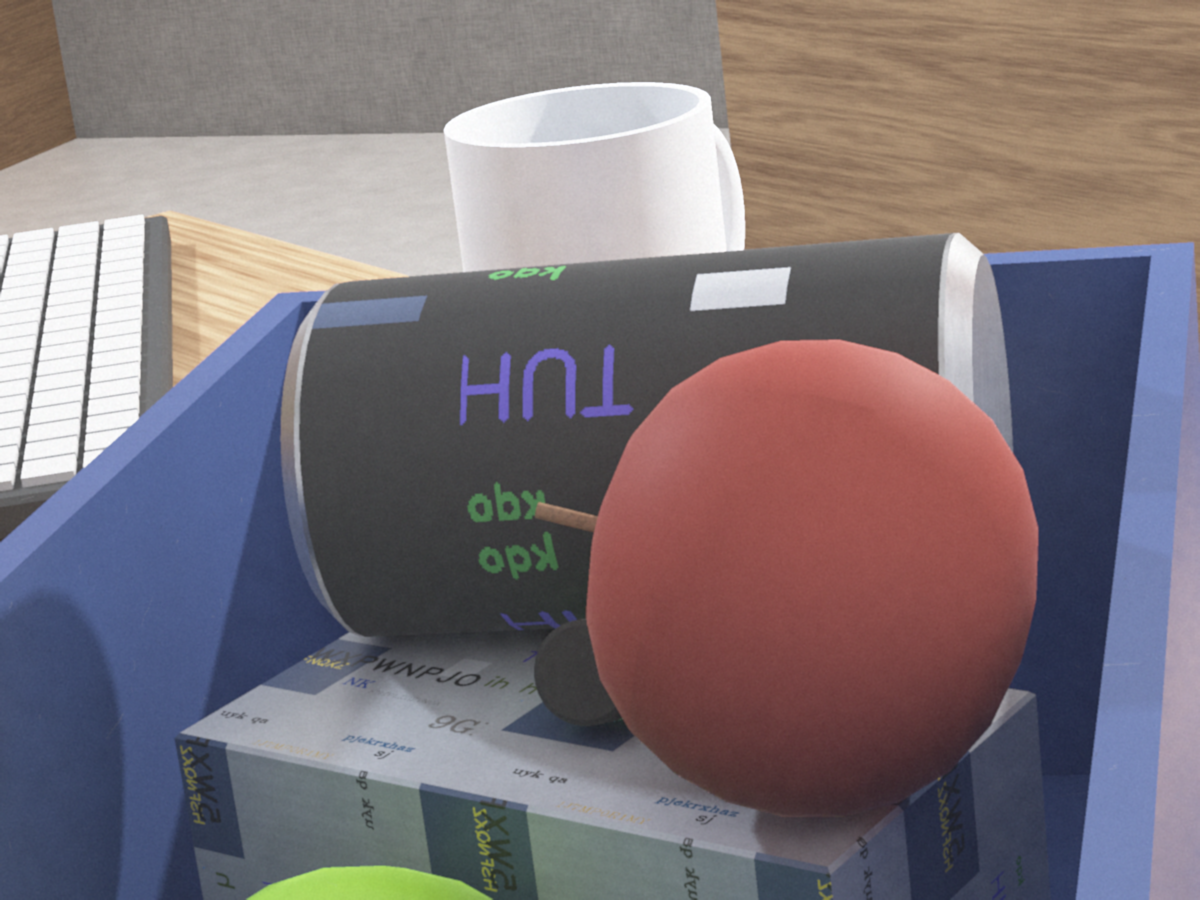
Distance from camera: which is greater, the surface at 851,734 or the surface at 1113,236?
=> The surface at 1113,236.
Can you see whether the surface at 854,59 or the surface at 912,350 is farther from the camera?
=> The surface at 854,59.
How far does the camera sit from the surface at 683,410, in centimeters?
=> 41.3 centimetres.
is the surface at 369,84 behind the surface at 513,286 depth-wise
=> Yes.
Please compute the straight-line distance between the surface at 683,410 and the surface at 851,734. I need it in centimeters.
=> 5.4 centimetres.
